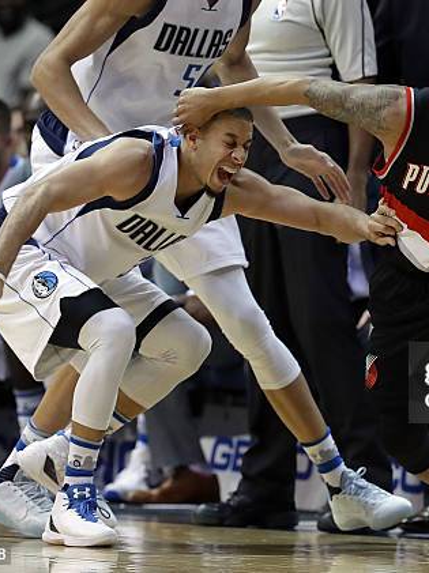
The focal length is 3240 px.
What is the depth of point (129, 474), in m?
17.03
